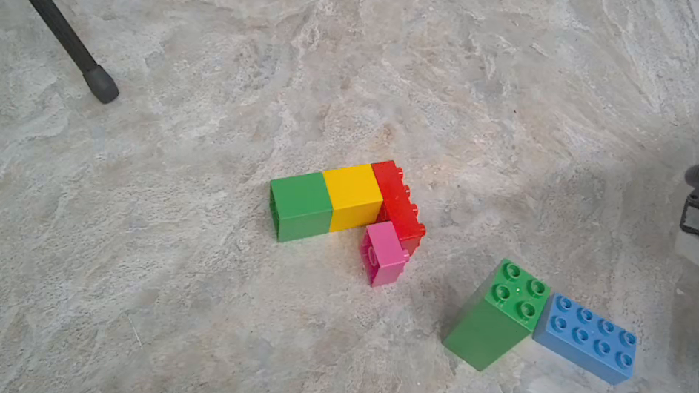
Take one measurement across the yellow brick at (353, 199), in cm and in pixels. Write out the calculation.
Actual size ≈ 4.0 cm
Edge pixels: (348, 168), (358, 226)
Size in pixels = sqrt((358 - 348)^2 + (226 - 168)^2) = 59 px
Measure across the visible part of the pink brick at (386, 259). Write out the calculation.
Actual size ≈ 4.0 cm
Edge pixels: (374, 223), (394, 281)
Size in pixels = sqrt((394 - 374)^2 + (281 - 223)^2) = 61 px
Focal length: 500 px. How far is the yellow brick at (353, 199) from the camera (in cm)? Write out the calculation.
Distance from the camera = focal length * actual size / size in pixels = 500 * 4.0 / 59 = 33.9 cm
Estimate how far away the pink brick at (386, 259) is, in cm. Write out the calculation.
Distance from the camera = focal length * actual size / size in pixels = 500 * 4.0 / 61 = 32.8 cm
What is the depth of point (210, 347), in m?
0.312
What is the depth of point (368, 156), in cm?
40.6
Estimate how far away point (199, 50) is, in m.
0.436
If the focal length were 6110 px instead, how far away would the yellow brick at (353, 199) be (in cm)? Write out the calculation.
Distance from the camera = focal length * actual size / size in pixels = 6110 * 4.0 / 59 = 414.2 cm
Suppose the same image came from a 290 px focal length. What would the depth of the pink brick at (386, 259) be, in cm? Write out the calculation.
Distance from the camera = focal length * actual size / size in pixels = 290 * 4.0 / 61 = 19.0 cm
